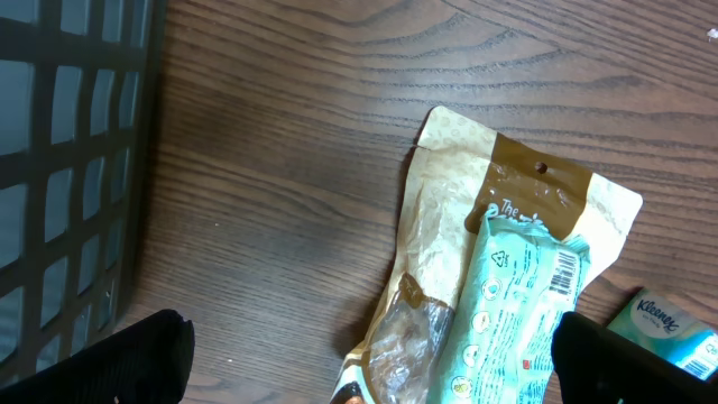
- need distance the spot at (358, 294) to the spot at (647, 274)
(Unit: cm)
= 20.4
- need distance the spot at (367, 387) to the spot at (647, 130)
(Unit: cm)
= 24.2
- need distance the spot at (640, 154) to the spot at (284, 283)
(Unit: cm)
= 24.8
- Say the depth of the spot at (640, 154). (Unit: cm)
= 23.1
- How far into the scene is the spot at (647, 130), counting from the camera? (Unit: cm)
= 22.7
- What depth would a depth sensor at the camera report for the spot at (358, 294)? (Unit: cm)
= 25.3
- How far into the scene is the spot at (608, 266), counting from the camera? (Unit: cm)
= 25.1
